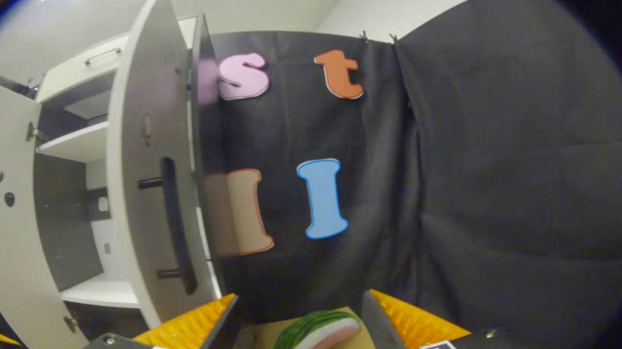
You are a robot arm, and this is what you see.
- What's the range from the camera to the spot at pixel (251, 191), in millimetres? Just the number.
= 776
- What is the distance between the camera and the spot at pixel (426, 228), in millimetres? Just the number.
= 927
- How far is the spot at pixel (311, 35) from me, looking through this camera, in millimetres? Just the number.
= 944
- Tell me which of the spot at pixel (311, 232) and the spot at pixel (148, 225) is more distant from the lens.
= spot at pixel (311, 232)
- Would the spot at pixel (166, 270) be more than 80mm from the camera in this shot?
= yes
- 2000mm — is the spot at pixel (260, 42) closer than that to the camera?
= yes
- Compute the norm of the vector from the spot at pixel (251, 191) to the spot at pixel (166, 270). Use millimetres. Just the number.
= 589
